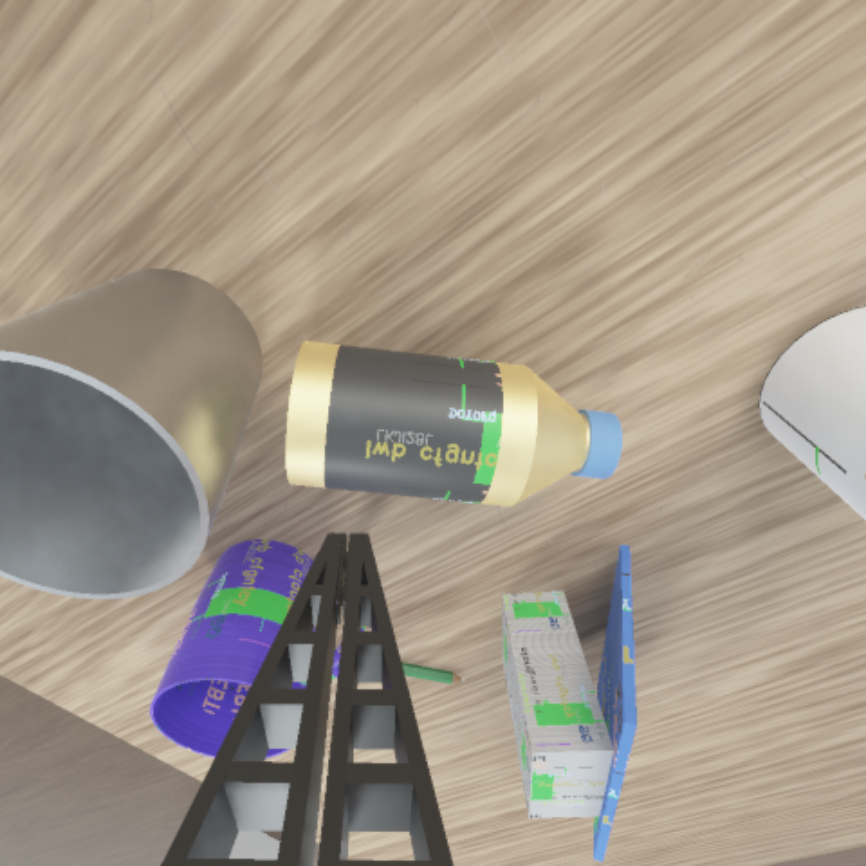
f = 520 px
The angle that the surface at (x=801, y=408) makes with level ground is 90°.
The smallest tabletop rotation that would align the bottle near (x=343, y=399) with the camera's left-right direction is 9°.
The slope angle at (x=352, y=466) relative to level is 6°.
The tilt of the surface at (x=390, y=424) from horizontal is 30°.
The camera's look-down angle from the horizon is 57°.
